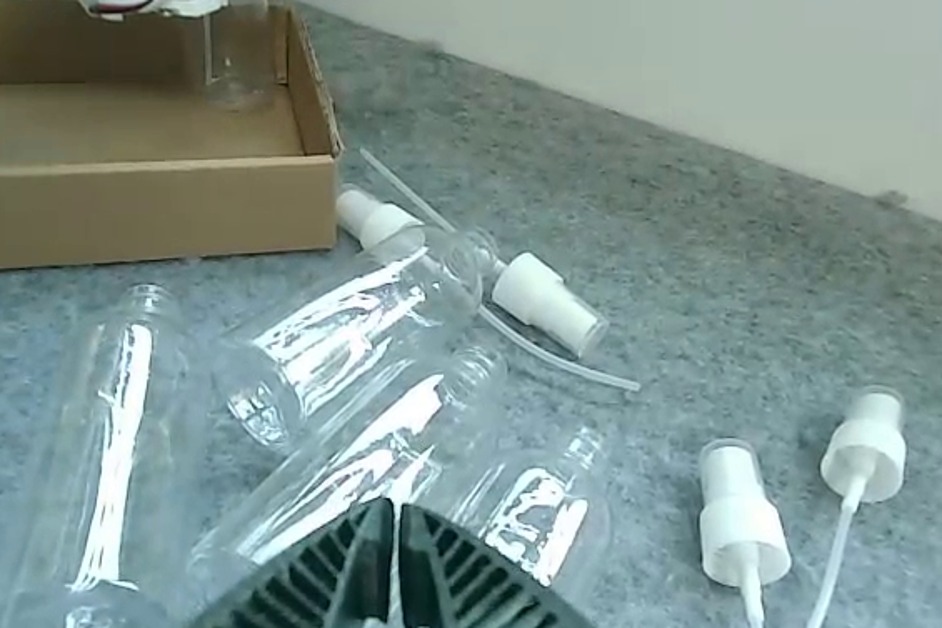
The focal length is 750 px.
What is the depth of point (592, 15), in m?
0.40
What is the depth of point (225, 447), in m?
0.23
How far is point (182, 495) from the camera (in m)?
0.22
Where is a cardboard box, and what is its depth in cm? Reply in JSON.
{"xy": [62, 144], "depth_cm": 33.0}
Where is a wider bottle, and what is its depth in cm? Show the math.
Pixel: (100, 540)
Opposite edges: (39, 468), (190, 503)
Size in the image = √((190 - 39)² + (503 - 468)²) = 155 px
True size ≈ 4.5 cm
Distance = focal length × true size / size in the image = 750 × 4.5 / 155 = 21.8 cm
